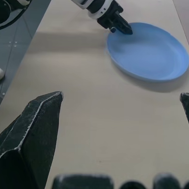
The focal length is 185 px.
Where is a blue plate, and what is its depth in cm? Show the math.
Position in the image: (148, 52)
Edge pixels: (107, 37), (187, 68)
Span in pixels = √((187 − 107)² + (68 − 37)²) = 86 px
Real span ≈ 19.2 cm
Distance from the camera = focal length × real span ÷ span in pixels = 185 × 19.2 ÷ 86 = 41.3 cm
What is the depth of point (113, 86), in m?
0.363
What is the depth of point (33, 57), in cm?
37.6
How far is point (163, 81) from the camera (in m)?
0.375
